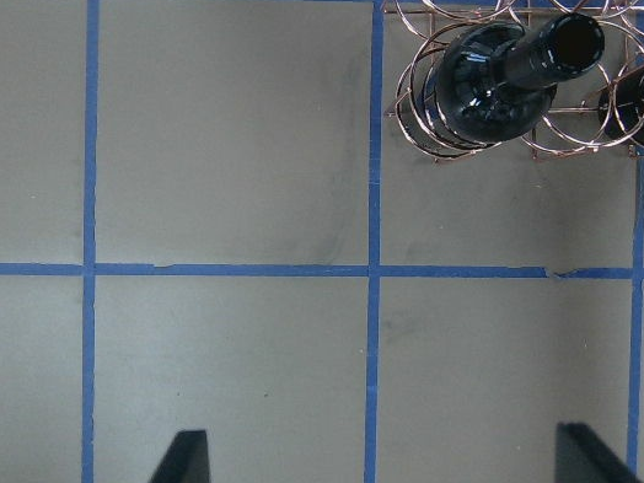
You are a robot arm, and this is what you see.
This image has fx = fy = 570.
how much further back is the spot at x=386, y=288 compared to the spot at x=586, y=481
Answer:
37.4 cm
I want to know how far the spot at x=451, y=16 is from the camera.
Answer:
47.4 cm
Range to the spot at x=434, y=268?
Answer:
50.0 cm
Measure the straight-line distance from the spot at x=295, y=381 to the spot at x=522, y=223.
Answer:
24.5 cm
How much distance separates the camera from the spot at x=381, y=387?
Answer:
50.5 cm
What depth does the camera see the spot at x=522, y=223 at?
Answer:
50.0 cm
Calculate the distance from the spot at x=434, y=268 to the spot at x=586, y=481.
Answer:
37.8 cm
